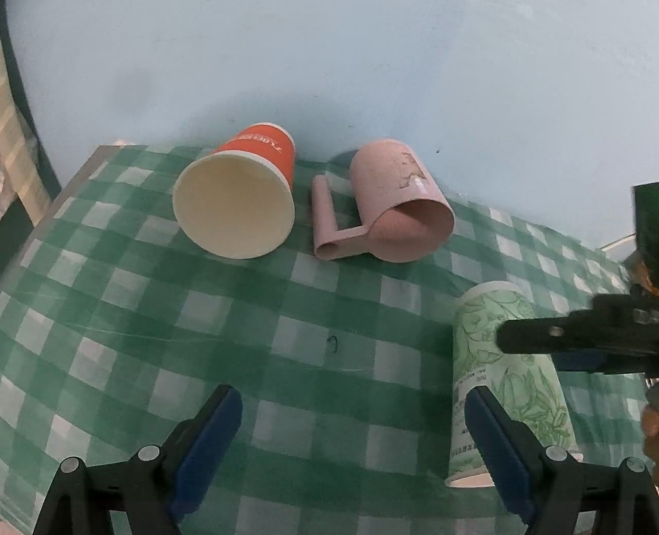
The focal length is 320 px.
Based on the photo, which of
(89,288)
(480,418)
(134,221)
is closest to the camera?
(480,418)

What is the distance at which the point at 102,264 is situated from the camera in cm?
20.5

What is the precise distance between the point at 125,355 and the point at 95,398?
3.7cm

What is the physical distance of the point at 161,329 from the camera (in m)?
0.187

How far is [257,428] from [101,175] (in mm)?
300

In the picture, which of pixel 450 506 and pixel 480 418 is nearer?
pixel 480 418

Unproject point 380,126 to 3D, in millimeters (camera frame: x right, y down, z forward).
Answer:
(51, -149, 303)

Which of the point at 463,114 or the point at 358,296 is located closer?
the point at 358,296

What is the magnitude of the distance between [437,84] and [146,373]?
1.121 feet

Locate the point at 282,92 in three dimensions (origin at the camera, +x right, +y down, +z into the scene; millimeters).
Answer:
(-49, -176, 277)

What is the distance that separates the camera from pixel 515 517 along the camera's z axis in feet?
0.469

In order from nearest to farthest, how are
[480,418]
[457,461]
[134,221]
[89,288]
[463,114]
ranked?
[480,418], [457,461], [89,288], [134,221], [463,114]

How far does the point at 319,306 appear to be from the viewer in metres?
0.224

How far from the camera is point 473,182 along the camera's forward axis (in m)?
0.346

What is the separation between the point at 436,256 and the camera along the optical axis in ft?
0.929

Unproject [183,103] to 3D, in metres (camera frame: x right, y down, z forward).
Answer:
(-0.157, -0.179, 0.278)

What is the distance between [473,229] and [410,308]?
0.494 feet

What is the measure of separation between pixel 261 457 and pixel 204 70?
0.333m

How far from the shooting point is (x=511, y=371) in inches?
5.72

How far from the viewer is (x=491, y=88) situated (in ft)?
0.821

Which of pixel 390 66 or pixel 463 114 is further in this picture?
pixel 463 114

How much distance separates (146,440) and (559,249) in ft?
1.648

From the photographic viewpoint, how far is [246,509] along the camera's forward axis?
0.432ft
